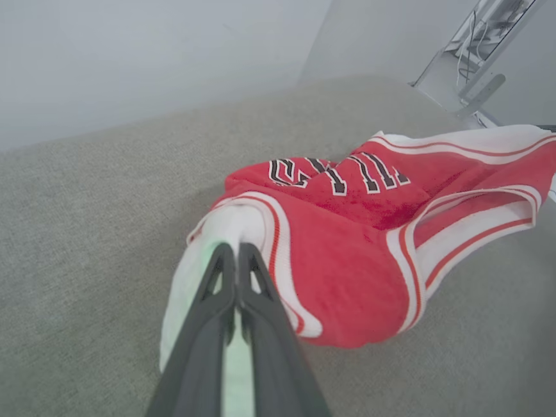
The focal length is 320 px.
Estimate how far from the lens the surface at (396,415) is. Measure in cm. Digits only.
23.0

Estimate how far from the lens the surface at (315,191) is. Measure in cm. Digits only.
23.4

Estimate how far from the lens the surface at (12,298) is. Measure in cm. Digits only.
18.1

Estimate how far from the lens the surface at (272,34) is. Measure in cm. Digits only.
53.8

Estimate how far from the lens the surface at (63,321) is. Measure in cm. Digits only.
18.4

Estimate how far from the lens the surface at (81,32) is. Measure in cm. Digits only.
31.6

